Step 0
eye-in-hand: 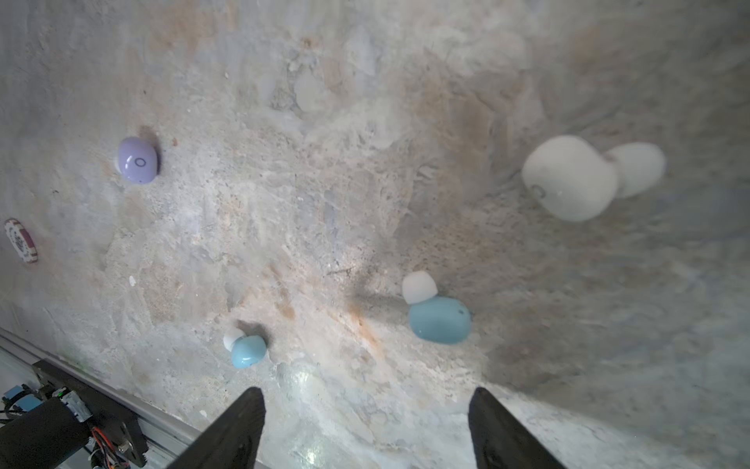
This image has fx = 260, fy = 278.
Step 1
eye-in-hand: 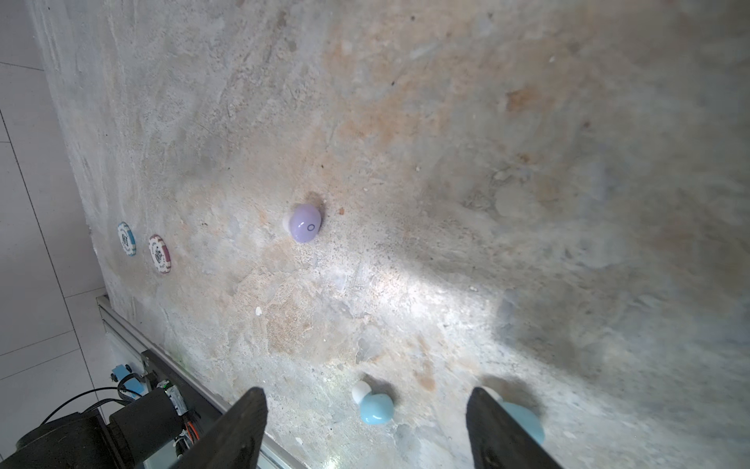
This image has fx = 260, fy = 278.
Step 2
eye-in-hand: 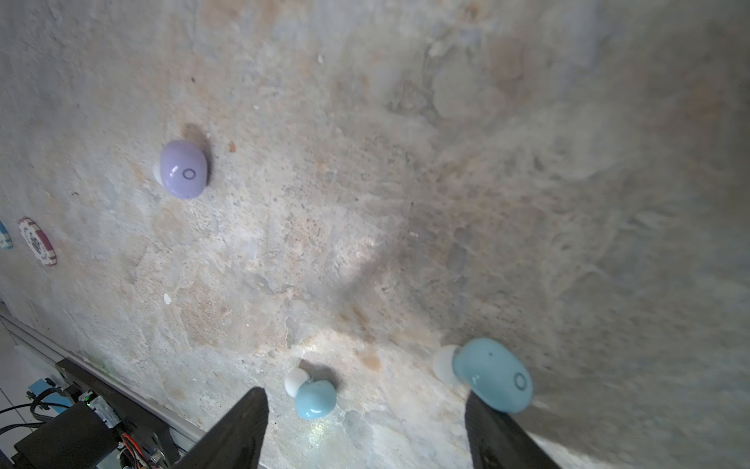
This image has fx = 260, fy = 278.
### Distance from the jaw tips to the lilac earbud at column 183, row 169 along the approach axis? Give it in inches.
1.6 inches

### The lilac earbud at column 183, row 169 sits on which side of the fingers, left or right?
left

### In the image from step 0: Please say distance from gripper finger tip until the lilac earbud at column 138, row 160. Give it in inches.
5.7 inches

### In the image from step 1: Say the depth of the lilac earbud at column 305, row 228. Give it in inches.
5.6 inches

